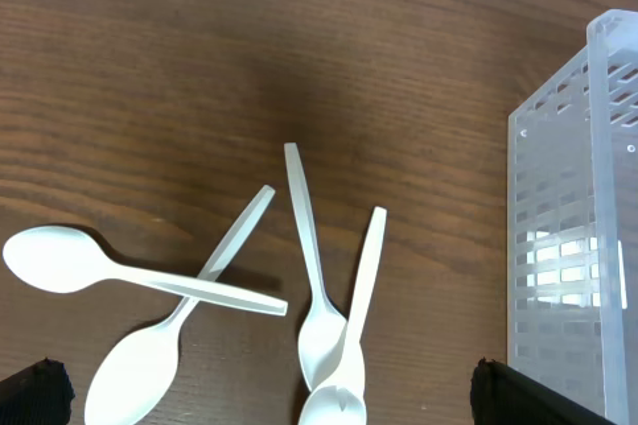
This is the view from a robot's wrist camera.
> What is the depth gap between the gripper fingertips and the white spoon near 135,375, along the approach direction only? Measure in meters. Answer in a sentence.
The approach-axis offset between the TCP and the white spoon near 135,375 is 0.10 meters.
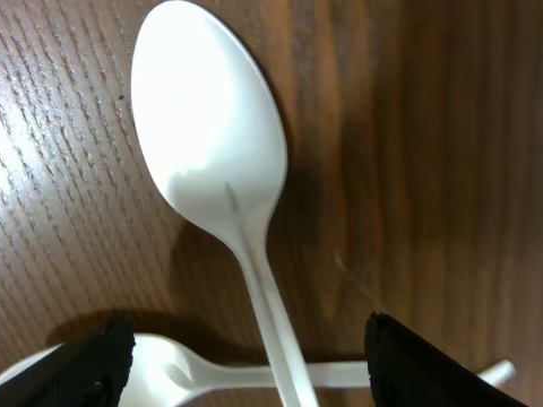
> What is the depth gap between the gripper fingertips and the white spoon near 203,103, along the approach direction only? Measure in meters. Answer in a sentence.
The approach-axis offset between the TCP and the white spoon near 203,103 is 0.03 meters.
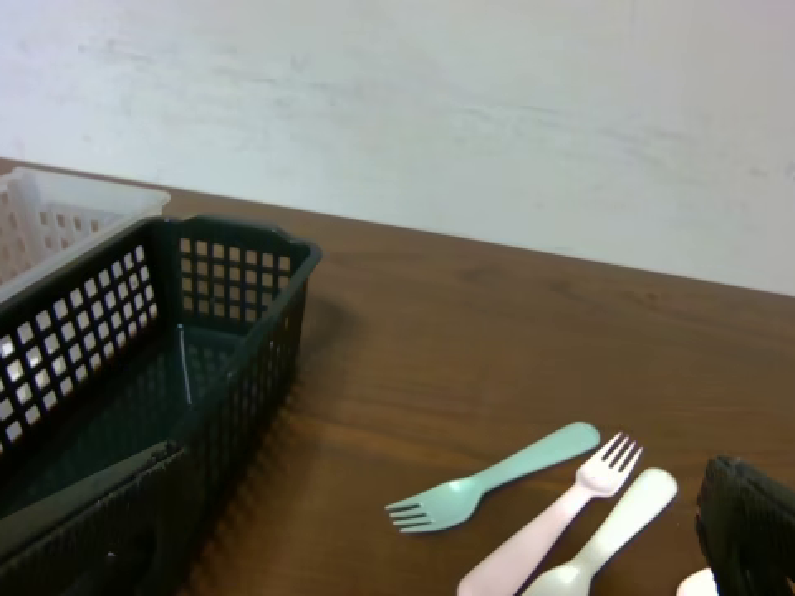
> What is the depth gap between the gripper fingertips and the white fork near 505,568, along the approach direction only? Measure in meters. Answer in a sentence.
The approach-axis offset between the TCP and the white fork near 505,568 is 0.12 meters.
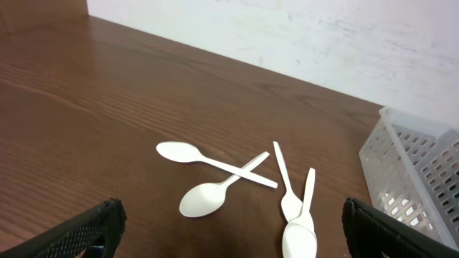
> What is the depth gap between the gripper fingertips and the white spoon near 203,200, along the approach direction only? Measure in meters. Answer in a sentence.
The approach-axis offset between the TCP and the white spoon near 203,200 is 0.13 meters.
